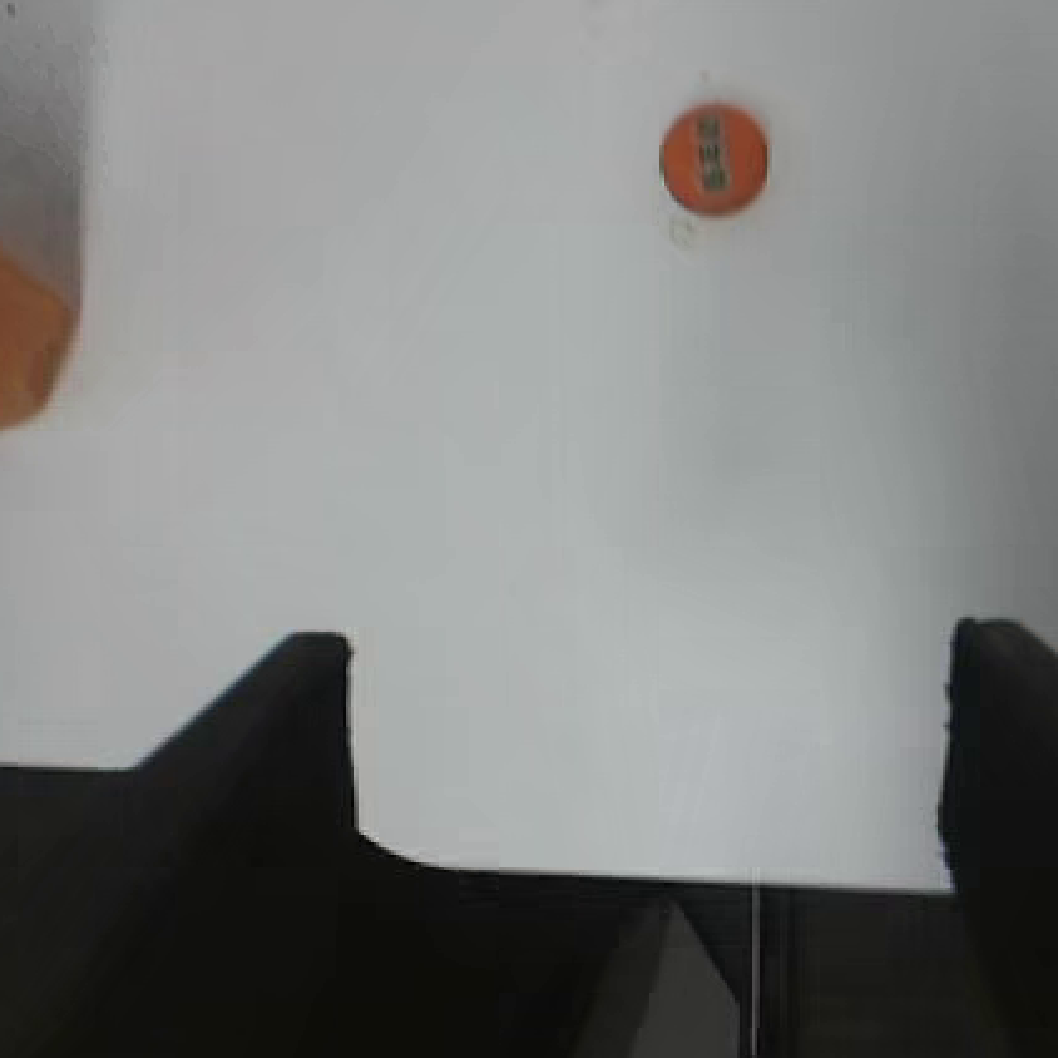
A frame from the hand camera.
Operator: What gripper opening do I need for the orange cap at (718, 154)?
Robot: About 26 millimetres.
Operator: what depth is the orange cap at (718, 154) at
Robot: About 306 millimetres.
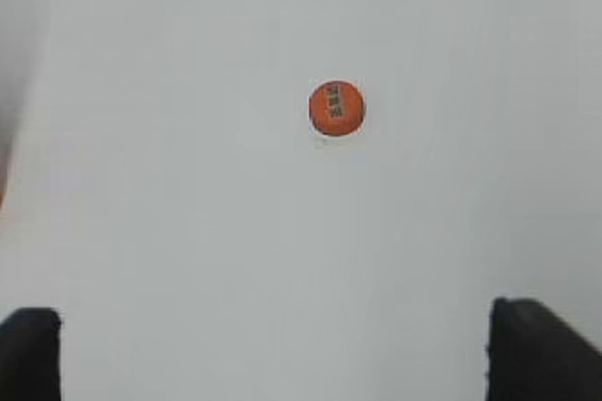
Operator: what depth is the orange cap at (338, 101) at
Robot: About 458 millimetres.
